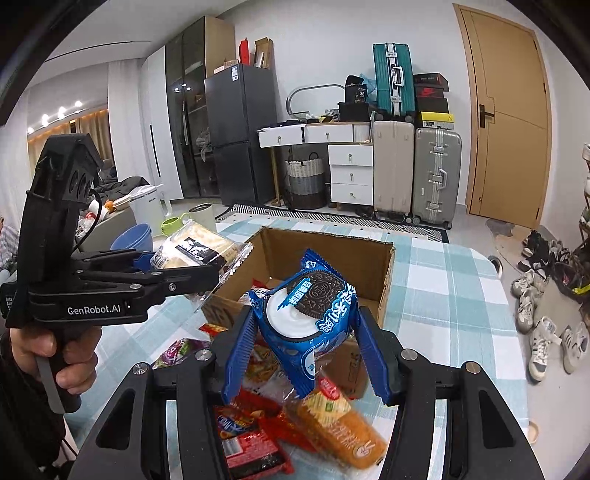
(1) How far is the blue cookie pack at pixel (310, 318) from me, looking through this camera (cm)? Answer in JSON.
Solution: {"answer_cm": 10.4}
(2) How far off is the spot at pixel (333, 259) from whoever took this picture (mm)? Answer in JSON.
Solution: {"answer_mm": 334}
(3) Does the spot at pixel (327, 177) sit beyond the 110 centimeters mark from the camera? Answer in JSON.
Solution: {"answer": true}
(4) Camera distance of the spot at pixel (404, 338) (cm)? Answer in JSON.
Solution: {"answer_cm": 28.5}
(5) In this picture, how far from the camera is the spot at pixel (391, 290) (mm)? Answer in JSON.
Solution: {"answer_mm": 377}
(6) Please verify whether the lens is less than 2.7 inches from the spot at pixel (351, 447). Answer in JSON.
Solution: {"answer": false}
